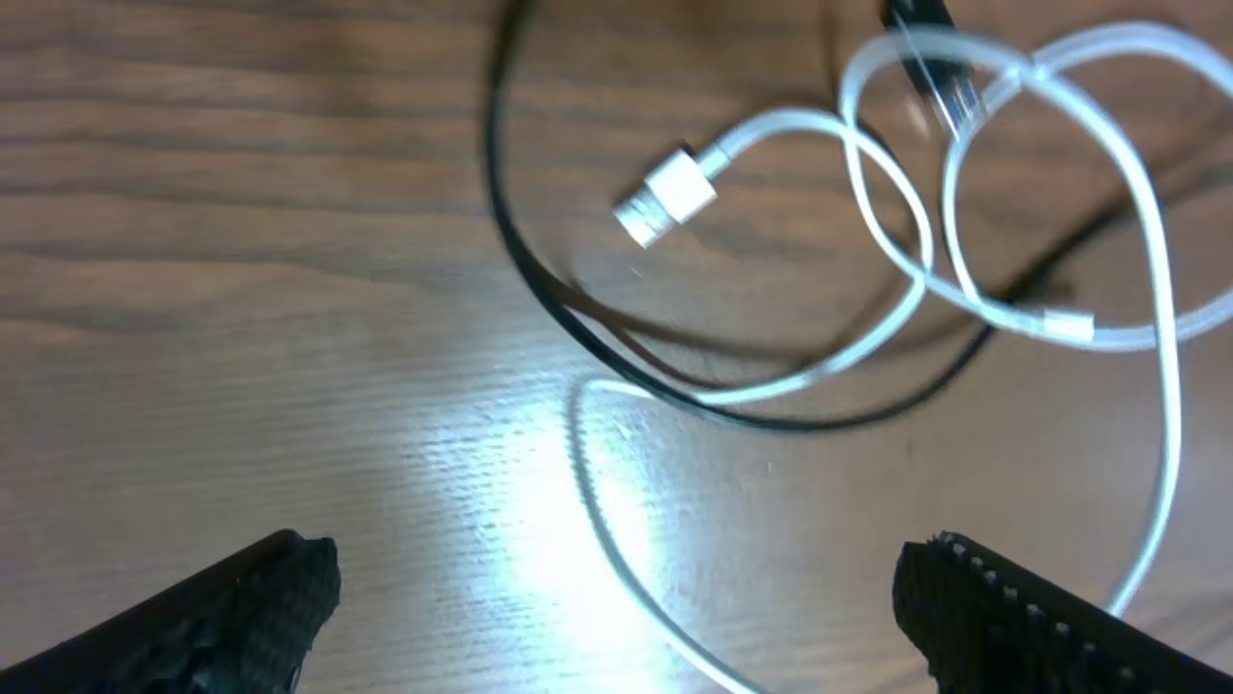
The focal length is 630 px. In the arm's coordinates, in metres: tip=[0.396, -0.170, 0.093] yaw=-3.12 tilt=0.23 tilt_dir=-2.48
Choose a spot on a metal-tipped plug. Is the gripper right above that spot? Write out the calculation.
Metal-tipped plug: at (675, 193)
Going straight down, the gripper lands at: (557, 355)
Gap right in the image ≈ 0.034 m
Gap up in the image ≈ 0.048 m
Image right, in the arm's axes = (cos(yaw), sin(yaw)) = (cos(-3.12), sin(-3.12)) = (-1.000, -0.022)
Image up, in the arm's axes = (-sin(yaw), cos(yaw)) = (0.022, -1.000)
Move = gap right * image right + gap up * image up = 0.034 * (-1.000, -0.022) + 0.048 * (0.022, -1.000) = (-0.033, -0.049) m
New position = tip + move = (0.396, -0.170) + (-0.033, -0.049) = (0.363, -0.219) m
Distance to move = sqrt((-0.033)^2 + (-0.049)^2) = 0.059 m
Lined up (within 0.02 m)? 0.059 >= 0.02, so no
